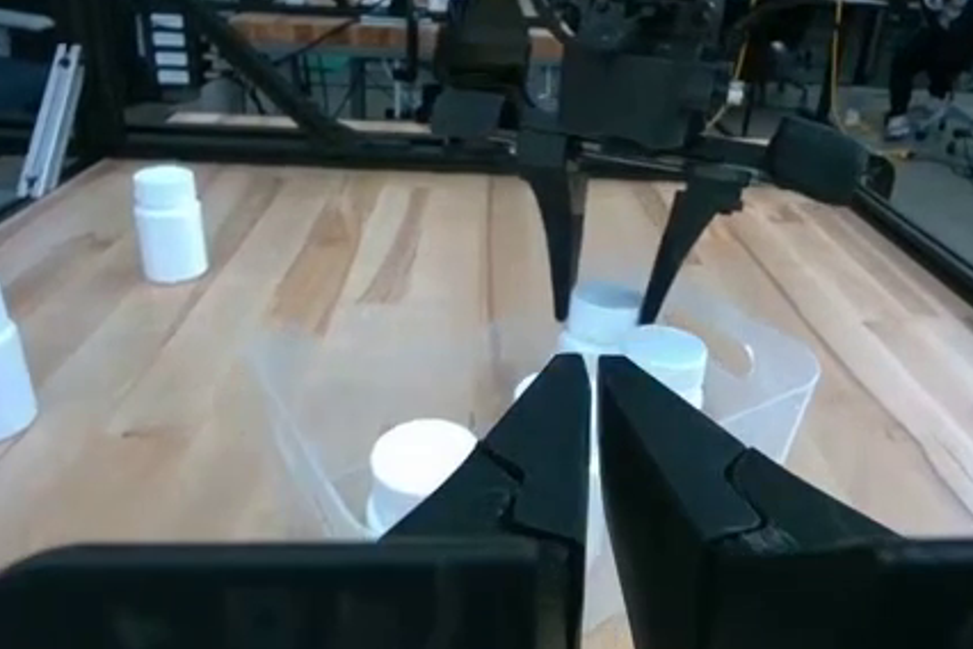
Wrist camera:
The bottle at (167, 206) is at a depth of 48.1 cm.
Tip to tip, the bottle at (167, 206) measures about 7.5 cm.
